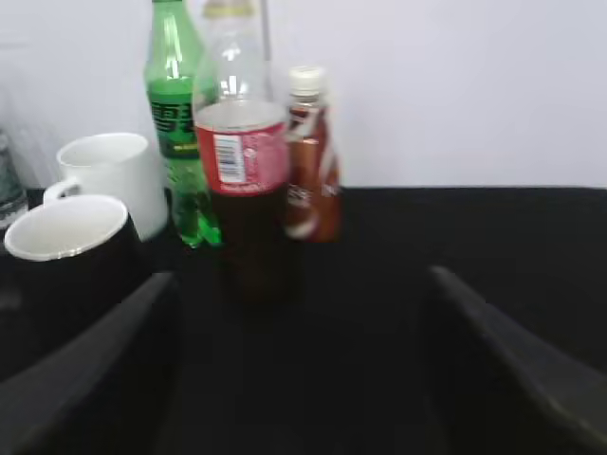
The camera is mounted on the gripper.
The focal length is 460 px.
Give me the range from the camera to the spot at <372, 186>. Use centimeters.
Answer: Around 67.0 centimeters.
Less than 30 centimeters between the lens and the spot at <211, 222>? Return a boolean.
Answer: false
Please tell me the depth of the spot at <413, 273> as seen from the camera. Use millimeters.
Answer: Approximately 490 millimeters.
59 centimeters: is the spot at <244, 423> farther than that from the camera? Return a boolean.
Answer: false
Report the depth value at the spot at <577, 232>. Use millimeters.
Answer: It's about 532 millimeters away.
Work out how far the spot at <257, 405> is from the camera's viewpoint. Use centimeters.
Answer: Somewhere near 36.2 centimeters.
